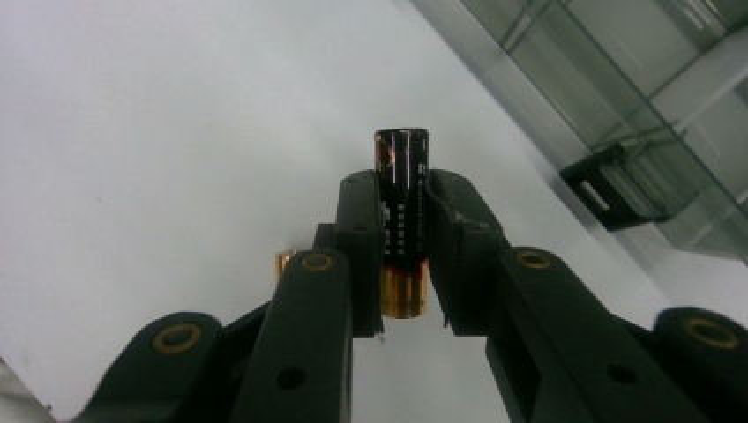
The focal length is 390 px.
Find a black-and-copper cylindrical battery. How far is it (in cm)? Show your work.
Pixel: (401, 163)
Edges: (401, 129), (401, 318)
Span in pixels = 318 - 129 = 189 px
True span ≈ 4.8 cm
Depth = focal length × true span / span in pixels = 390 × 4.8 / 189 = 9.9 cm
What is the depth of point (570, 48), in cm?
10.1
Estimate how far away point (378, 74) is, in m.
0.139
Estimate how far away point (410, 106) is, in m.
0.139
